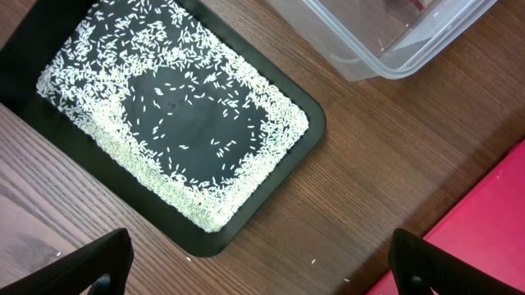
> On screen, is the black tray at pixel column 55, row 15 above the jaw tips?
Yes.
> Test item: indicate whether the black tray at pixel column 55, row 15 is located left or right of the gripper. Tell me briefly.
The black tray at pixel column 55, row 15? left.
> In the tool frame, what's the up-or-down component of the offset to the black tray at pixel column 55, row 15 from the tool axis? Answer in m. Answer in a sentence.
Offset is 0.075 m up.
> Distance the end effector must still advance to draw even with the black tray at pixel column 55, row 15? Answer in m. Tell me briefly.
The black tray at pixel column 55, row 15: 0.214 m.
